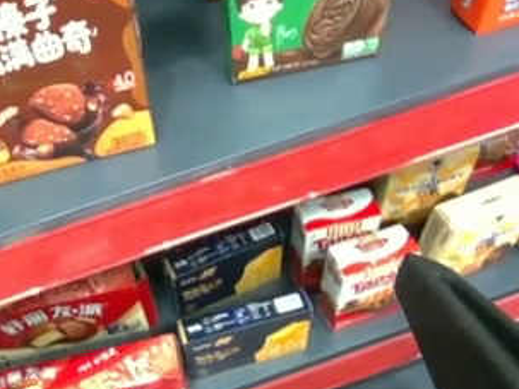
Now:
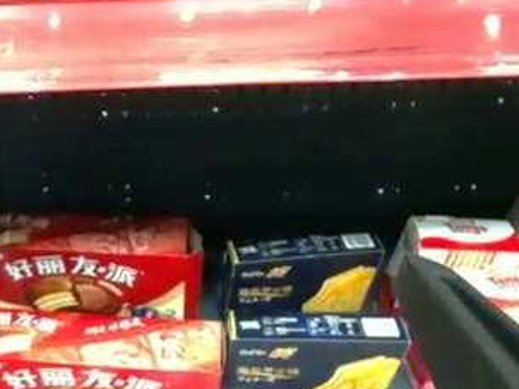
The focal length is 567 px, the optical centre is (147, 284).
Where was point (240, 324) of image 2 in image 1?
[187, 330]
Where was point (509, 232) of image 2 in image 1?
[369, 199]
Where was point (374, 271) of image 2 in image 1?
[280, 248]
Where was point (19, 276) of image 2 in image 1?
[14, 331]
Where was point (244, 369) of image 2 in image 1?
[199, 357]
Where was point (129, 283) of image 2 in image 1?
[98, 313]
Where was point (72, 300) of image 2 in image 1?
[60, 334]
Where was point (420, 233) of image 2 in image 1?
[304, 218]
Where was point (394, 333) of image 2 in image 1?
[299, 305]
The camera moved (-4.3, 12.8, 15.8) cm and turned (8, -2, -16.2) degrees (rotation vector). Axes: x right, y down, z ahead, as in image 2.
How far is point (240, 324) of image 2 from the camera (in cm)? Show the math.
In image 1: (187, 330)
Lens distortion: small
Without the rotation = (187, 330) rotated by (-8, 2, 16.2) degrees = (182, 423)
Shift in y = 423 - 324 = 99 px
Pixels from centre = 423 - 284 = 139 px
Depth = (focal length * move down - pixels from centre * move ahead) / shift = (567 * 12.8 - 139 * 15.8) / 99 = (7257.6 - 2196.2) / 99 = 5061.4 / 99 = 51.1 cm
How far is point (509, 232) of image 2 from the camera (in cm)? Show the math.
In image 1: (369, 199)
Lens distortion: small
Without the rotation = (369, 199) rotated by (-8, 2, 16.2) degrees = (395, 346)
Shift in x = 395 - 509 = -114 px
Pixels from centre = 395 - 147 = 248 px
Depth = (focal length * move right - pixels from centre * move ahead) / shift = (567 * (-4.3) - 248 * 15.8) / (-114) = (-2438.1 - 3918.4) / (-114) = -6356.5 / (-114) = 55.8 cm
